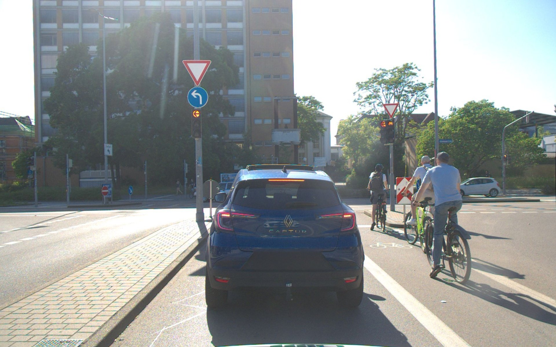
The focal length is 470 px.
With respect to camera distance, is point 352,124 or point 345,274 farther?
point 352,124

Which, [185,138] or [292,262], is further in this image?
[185,138]

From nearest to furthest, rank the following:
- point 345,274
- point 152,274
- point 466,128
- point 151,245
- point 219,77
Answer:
point 345,274, point 152,274, point 151,245, point 466,128, point 219,77

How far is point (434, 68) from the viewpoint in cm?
2570

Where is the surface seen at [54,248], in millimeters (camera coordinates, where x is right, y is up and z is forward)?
(-4833, -1569, 9899)

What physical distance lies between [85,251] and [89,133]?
154 feet

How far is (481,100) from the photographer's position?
47595 millimetres

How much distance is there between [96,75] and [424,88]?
44693 mm

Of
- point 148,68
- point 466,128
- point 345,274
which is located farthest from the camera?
point 148,68

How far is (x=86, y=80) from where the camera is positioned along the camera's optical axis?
162 ft

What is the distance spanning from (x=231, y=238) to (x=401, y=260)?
14.5ft

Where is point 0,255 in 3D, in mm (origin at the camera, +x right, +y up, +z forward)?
(-5509, -1585, 9138)

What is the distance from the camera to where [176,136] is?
52107 millimetres

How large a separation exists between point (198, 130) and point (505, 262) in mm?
47132

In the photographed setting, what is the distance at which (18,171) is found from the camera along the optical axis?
2869 inches

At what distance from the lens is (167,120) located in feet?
167

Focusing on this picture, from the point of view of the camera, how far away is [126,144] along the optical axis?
48.2 meters

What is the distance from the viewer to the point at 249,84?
7953 centimetres

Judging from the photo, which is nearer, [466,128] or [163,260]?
[163,260]

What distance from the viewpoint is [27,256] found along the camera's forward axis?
9102mm

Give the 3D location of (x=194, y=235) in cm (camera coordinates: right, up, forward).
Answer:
(-202, -142, 1068)

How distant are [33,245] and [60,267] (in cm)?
353

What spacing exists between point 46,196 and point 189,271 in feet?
150
